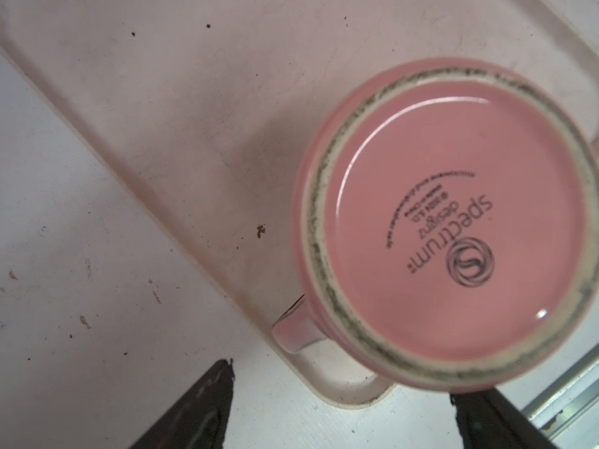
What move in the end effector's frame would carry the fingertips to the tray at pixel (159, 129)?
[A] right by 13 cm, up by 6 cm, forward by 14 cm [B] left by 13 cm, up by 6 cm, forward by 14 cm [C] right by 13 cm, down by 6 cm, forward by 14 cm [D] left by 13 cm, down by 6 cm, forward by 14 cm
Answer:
B
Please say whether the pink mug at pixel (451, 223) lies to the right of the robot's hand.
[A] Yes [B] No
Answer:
A
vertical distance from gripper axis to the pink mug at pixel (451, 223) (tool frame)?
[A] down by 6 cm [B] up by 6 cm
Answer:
B
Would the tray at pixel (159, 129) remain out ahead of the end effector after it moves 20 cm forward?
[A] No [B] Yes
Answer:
A
